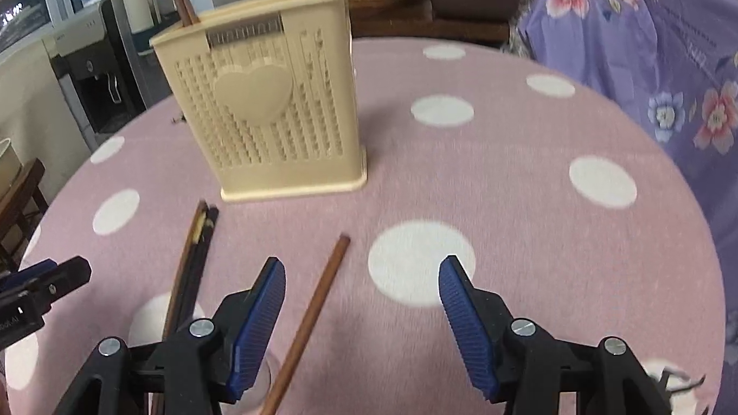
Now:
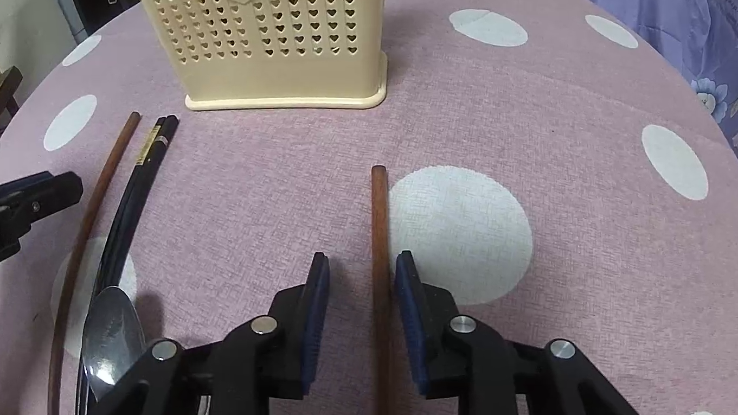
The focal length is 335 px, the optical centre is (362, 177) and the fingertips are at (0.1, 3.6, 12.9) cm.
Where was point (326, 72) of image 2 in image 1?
[324, 168]
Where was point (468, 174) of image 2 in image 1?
[427, 224]
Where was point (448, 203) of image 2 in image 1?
[415, 245]
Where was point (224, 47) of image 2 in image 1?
[251, 155]
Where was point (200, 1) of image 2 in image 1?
[233, 124]
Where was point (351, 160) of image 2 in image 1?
[348, 226]
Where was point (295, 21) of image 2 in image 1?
[300, 136]
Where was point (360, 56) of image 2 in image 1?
[346, 155]
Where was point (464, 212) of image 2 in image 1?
[427, 250]
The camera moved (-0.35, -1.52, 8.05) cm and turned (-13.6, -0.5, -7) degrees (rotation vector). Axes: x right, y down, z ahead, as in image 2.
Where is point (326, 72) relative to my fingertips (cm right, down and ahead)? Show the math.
Same point in image 1: (324, 168)
Lens distortion: too large to triangulate
Depth ≈ 17.3 cm
Right of the camera ≈ -1.9 cm
Down from the camera ≈ -5.7 cm
Offset = (right, down, depth) - fingertips = (-1.9, -5.7, 17.3) - (0.1, 3.6, 12.9) = (-2.0, -9.3, 4.4) cm
Would closing now pinch that exact spot? no
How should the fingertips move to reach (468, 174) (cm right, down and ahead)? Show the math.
Same point in image 1: (427, 224)
Lens distortion: small
With the camera's turn undone = (427, 224) rotated by (13.6, 0.5, 7) degrees = (428, 152)
Disparity in x = 428 - 468 = -40 px
Pixels from centre = 428 - 362 = 66 px
Depth = (focal length · move right - pixels from centre · move ahead) / disparity = (335 · (-0.35) - 66 · 8.05) / (-40) = (-117.25 - 531.3) / (-40) = -648.55 / (-40) = 16.2 cm
Right of the camera ≈ 5.3 cm
Down from the camera ≈ -0.1 cm
Offset = (right, down, depth) - fingertips = (5.3, -0.1, 16.2) - (0.1, 3.6, 12.9) = (5.2, -3.7, 3.3) cm
Would closing now pinch that exact spot? no
